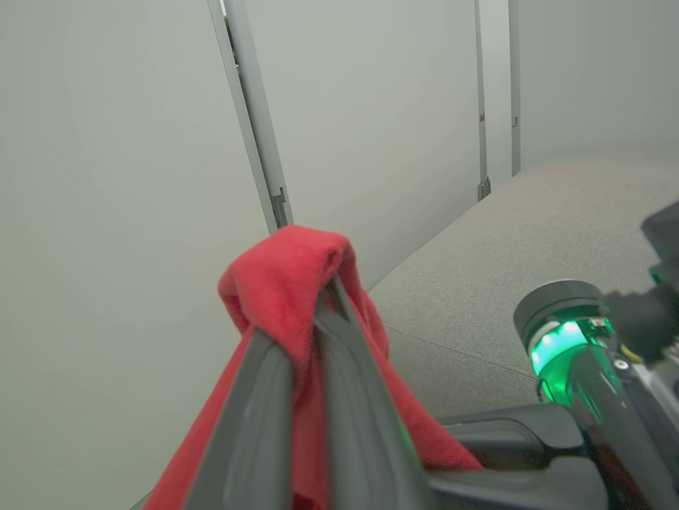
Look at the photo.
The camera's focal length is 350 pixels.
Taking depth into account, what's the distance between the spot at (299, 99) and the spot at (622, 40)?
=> Straight line: 108.3 centimeters.
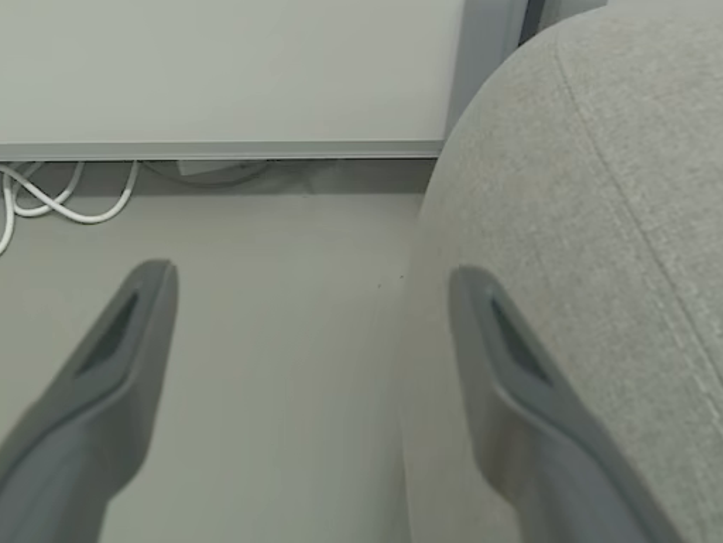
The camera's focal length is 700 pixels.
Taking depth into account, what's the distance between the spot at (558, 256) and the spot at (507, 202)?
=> Straight line: 4.2 centimeters.
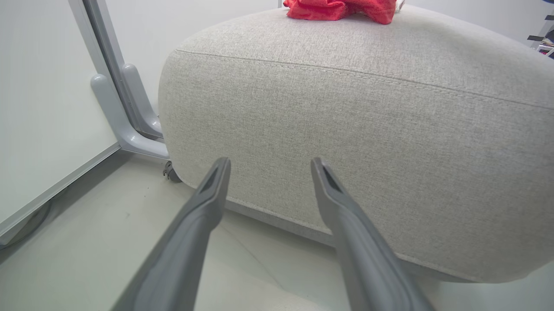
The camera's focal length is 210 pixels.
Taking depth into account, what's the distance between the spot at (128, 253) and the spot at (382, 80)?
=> Straight line: 49.3 centimeters.
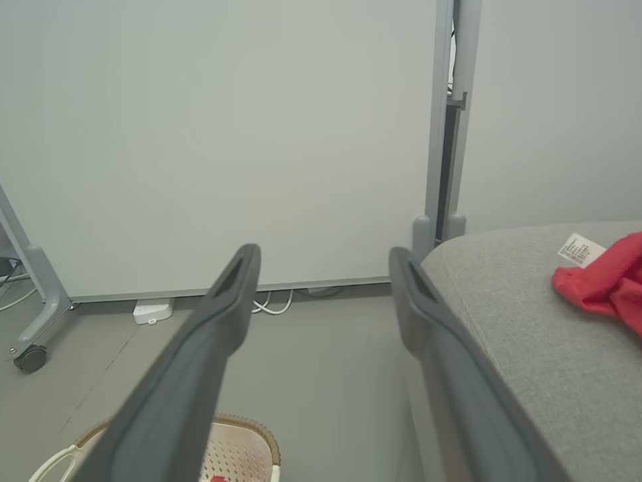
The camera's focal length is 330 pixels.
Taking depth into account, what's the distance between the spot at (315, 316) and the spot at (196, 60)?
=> Straight line: 62.1 centimeters.
